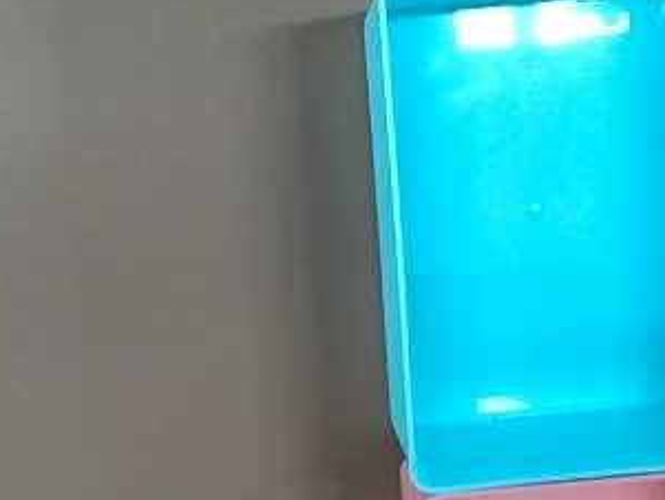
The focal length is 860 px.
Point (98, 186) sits 23 in from the camera.
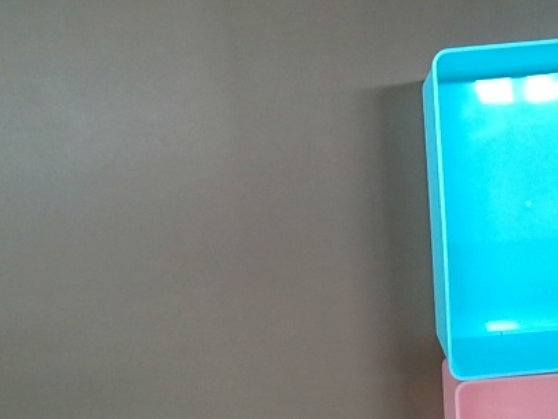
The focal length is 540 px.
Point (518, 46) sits 19 in from the camera.
